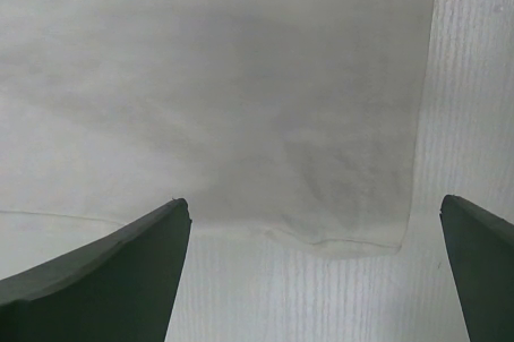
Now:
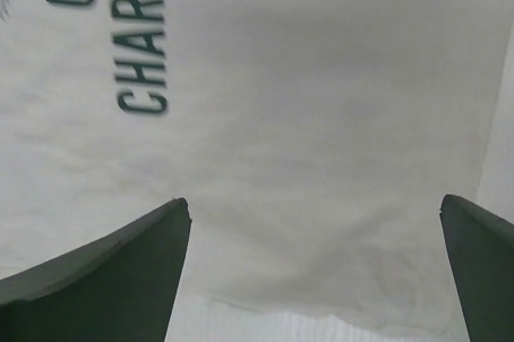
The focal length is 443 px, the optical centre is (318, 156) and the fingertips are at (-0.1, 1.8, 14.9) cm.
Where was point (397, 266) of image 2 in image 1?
[334, 165]
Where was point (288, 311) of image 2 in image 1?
[207, 236]
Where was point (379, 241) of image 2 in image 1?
[310, 137]
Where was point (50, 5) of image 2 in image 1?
out of view
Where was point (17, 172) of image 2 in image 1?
out of view
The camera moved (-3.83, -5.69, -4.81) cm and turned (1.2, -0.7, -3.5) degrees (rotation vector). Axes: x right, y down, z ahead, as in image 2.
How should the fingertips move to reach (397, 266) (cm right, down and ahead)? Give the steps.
In image 1: (334, 165)
Lens distortion: small
Corrected for the turn = (334, 165) rotated by (-1.2, 0.7, 3.5) degrees = (339, 175)
Disparity in y = 175 - 266 = -91 px
Pixels from centre = 175 - 156 = 19 px
Depth = (focal length * move down - pixels from centre * move ahead) / disparity = (443 * (-5.69) - 19 * (-4.81)) / (-91) = (-2520.67 - (-91.39)) / (-91) = -2429.28 / (-91) = 26.7 cm
Right of the camera = (x - centre x) * depth / focal length = (397 - 318) * 26.7 / 443 = 4.8 cm
Down from the camera = (y - centre y) * depth / focal length = (266 - 156) * 26.7 / 443 = 6.6 cm
From the fingertips = (right, down, depth) - fingertips = (4.8, 6.6, 26.7) - (-0.1, 1.8, 14.9) = (4.9, 4.8, 11.8) cm
If I closed now, would that point be between the fingertips? no
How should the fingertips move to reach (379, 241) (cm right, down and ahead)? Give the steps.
In image 1: (310, 137)
Lens distortion: small
Corrected for the turn = (310, 137) rotated by (-1.2, 0.7, 3.5) degrees = (316, 146)
Disparity in y = 146 - 241 = -95 px
Pixels from centre = 146 - 156 = -10 px
Depth = (focal length * move down - pixels from centre * move ahead) / disparity = (443 * (-5.69) - (-10) * (-4.81)) / (-95) = (-2520.67 - 48.1) / (-95) = -2568.77 / (-95) = 27.0 cm
Right of the camera = (x - centre x) * depth / focal length = (379 - 318) * 27.0 / 443 = 3.7 cm
Down from the camera = (y - centre y) * depth / focal length = (241 - 156) * 27.0 / 443 = 5.2 cm
From the fingertips = (right, down, depth) - fingertips = (3.7, 5.2, 27.0) - (-0.1, 1.8, 14.9) = (3.8, 3.4, 12.1) cm
If I closed now, would that point be between the fingertips? no
